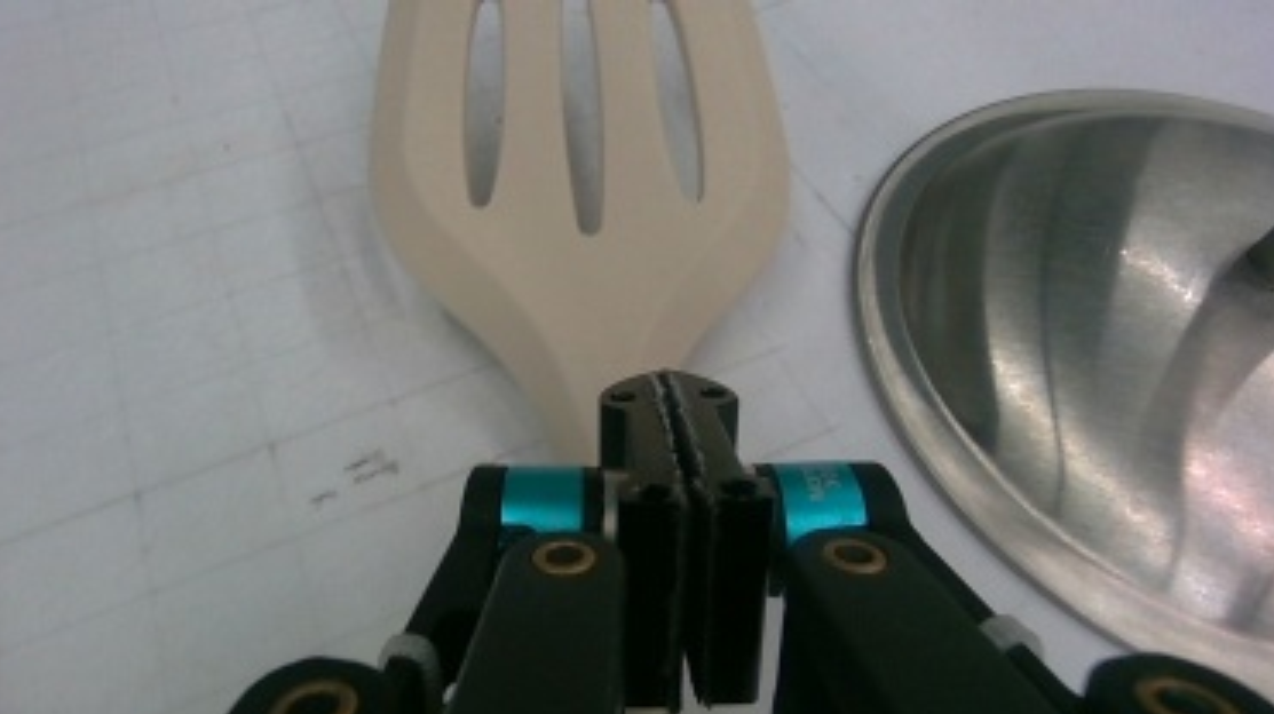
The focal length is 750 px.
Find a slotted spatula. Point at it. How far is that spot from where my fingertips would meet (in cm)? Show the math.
Where the fingertips would meet: at (642, 454), depth ≈ 11.2 cm
Slotted spatula: at (592, 307), depth ≈ 12.9 cm
Forward = object depth - fingertip depth = 12.9 - 11.2 = 1.7 cm
Right of the fingertips ≈ -0.7 cm
Down from the fingertips ≈ -2.4 cm
Straight-line distance = √(forward² + right² + down²) = √(1.7² + (-0.7)² + (-2.4)²) = 3.0 cm
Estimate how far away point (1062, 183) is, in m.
0.161
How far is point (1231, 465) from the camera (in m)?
0.123
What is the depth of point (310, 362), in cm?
14.4
